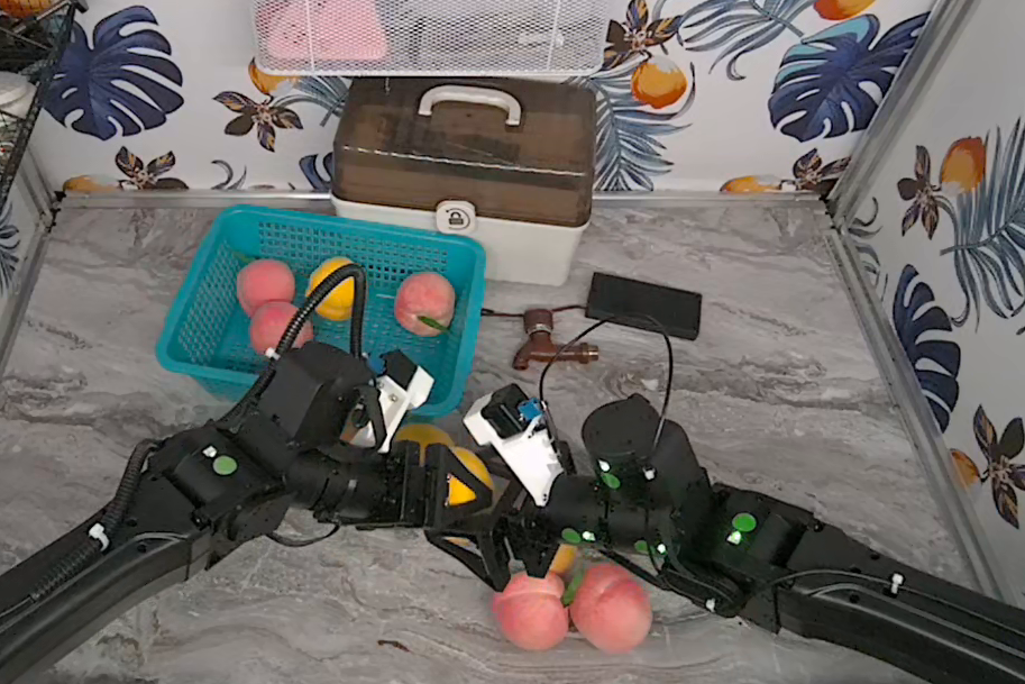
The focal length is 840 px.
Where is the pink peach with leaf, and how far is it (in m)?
(267, 280), 1.056 m
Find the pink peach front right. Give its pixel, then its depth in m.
(610, 610), 0.800 m
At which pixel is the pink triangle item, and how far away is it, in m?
(333, 18), 0.905 m
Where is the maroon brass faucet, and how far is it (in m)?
(540, 324), 1.069 m
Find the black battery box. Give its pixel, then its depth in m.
(632, 302), 1.100 m
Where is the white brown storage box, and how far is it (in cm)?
(506, 156), 109.5 cm
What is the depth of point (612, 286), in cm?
112.4
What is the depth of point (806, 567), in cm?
53.9
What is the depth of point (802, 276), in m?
1.152
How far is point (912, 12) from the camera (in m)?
1.057
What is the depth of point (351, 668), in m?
0.832
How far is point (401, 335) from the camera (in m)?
1.084
